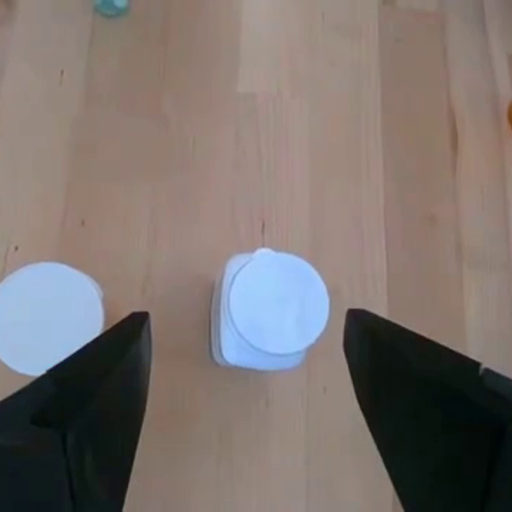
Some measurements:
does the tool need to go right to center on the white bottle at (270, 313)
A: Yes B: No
A
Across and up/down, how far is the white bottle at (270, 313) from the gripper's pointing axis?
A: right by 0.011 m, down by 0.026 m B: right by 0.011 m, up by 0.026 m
A
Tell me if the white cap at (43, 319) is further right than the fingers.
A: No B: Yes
A
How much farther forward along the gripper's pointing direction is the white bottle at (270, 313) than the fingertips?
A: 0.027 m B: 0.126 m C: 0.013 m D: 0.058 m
D
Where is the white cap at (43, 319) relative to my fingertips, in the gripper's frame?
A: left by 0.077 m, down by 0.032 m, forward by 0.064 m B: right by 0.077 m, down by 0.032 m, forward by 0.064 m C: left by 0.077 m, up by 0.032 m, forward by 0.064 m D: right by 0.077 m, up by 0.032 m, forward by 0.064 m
A
